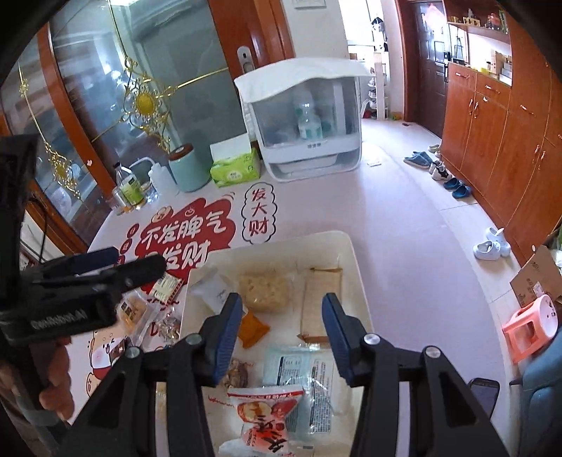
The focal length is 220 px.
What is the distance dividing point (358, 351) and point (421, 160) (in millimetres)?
2154

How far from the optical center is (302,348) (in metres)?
0.263

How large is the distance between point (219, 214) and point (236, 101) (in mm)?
359

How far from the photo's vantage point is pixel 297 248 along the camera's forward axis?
0.323m

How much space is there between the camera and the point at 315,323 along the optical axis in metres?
0.298

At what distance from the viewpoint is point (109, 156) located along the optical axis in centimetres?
58.8

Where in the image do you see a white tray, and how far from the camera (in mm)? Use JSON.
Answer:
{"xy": [358, 281], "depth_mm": 254}

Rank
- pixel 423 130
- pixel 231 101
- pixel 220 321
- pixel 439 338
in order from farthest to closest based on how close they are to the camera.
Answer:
pixel 423 130
pixel 231 101
pixel 439 338
pixel 220 321

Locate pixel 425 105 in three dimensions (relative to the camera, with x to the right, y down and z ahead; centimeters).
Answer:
(190.8, -180.5, 193.4)

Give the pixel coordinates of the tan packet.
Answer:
(317, 302)

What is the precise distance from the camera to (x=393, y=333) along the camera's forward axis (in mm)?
268

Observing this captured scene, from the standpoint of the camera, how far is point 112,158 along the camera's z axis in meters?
0.597

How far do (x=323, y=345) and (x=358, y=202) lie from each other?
0.315m

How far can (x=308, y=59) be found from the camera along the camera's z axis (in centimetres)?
33.9

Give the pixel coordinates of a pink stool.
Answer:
(530,327)

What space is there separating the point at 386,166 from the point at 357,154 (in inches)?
4.09

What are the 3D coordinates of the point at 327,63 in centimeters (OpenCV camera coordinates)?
(9.7, -38.1, 33.5)

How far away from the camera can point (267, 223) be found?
1.531 ft

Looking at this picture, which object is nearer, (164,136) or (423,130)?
(164,136)

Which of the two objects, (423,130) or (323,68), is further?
(423,130)
